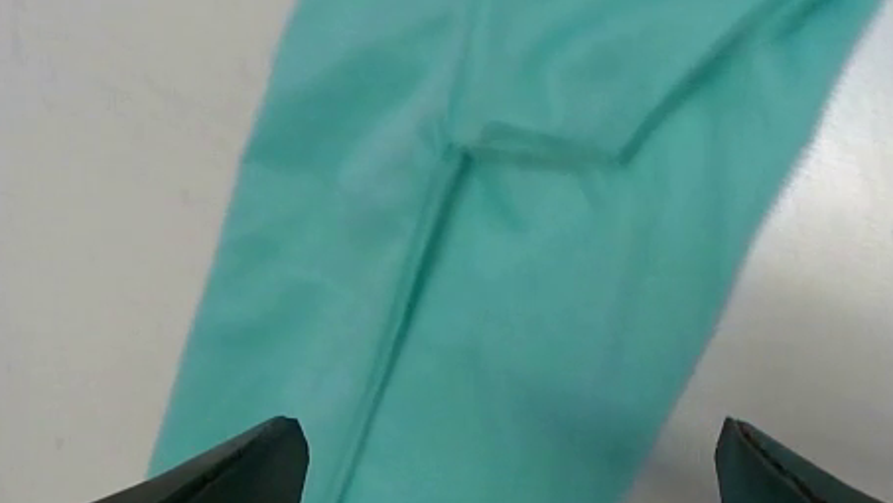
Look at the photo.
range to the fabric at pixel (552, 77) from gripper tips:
18.3 cm
